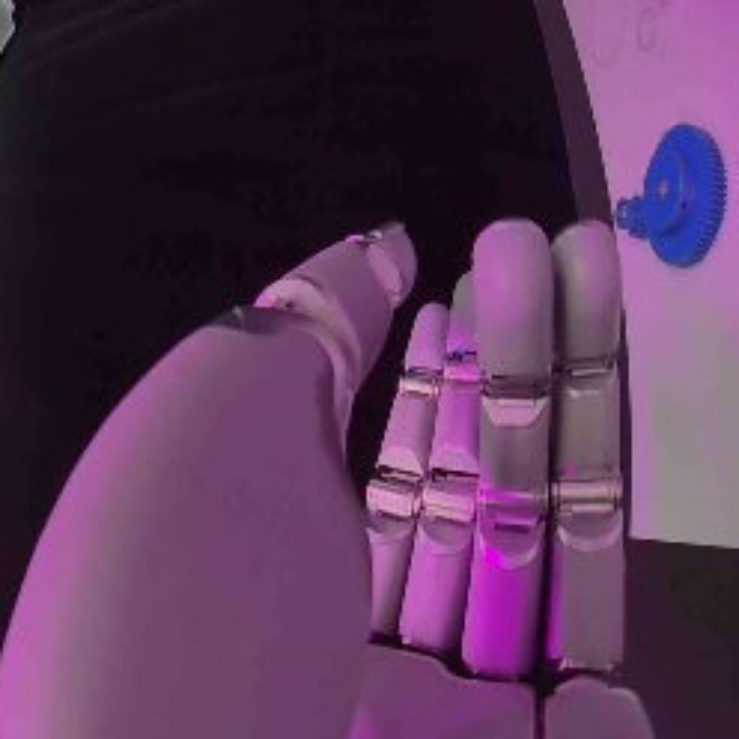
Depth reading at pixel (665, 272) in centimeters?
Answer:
approx. 21.1 centimetres
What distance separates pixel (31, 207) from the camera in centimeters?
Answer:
approx. 79.1 centimetres
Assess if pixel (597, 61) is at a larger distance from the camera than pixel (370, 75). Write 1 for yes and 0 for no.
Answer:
0
